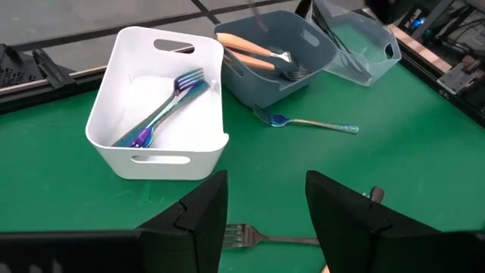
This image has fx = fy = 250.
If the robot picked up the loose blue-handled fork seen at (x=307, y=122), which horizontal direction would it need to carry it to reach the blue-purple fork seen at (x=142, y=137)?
Left.
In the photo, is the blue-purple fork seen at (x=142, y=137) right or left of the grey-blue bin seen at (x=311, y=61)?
Left.
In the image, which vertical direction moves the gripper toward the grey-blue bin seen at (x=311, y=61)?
Up.
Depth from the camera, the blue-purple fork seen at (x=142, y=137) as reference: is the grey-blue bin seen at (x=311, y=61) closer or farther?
Farther.
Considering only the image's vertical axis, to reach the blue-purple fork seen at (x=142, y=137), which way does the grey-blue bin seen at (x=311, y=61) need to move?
Down.
